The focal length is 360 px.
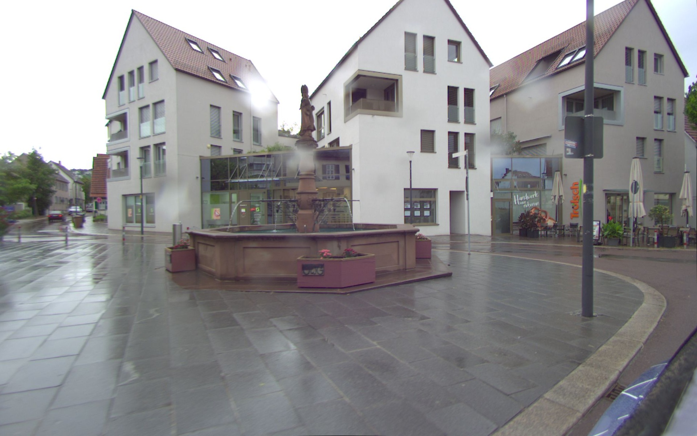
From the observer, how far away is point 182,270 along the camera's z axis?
8.71 m

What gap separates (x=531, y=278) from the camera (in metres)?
7.81

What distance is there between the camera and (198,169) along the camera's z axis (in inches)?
1022

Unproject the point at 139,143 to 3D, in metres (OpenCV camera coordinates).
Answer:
(-15.63, -5.15, 27.52)

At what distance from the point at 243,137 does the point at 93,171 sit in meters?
35.3

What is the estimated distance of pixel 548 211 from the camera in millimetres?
25075

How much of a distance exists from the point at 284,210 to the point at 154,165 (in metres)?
21.3

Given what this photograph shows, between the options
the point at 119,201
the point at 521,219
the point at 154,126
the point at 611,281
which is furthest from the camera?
the point at 119,201

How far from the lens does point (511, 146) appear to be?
25.4 metres

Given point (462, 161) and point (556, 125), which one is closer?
point (462, 161)

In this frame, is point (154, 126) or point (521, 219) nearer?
point (521, 219)

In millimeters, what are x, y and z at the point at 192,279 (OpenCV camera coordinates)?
(-3667, 1533, 8744)

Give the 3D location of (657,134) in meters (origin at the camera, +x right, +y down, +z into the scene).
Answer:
(21.85, -5.30, 25.11)

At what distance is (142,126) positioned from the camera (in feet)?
90.7

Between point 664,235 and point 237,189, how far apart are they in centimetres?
2387

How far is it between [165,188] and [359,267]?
23.0 meters

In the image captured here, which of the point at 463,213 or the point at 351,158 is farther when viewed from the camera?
the point at 463,213

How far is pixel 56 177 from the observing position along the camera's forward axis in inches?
2830

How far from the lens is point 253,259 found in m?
7.43

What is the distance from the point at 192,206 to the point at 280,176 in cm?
697

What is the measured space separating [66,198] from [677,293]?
99275mm

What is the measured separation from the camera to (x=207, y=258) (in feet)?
27.5

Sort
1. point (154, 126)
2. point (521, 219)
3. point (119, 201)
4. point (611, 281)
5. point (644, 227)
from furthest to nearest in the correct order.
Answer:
point (119, 201) → point (154, 126) → point (521, 219) → point (644, 227) → point (611, 281)
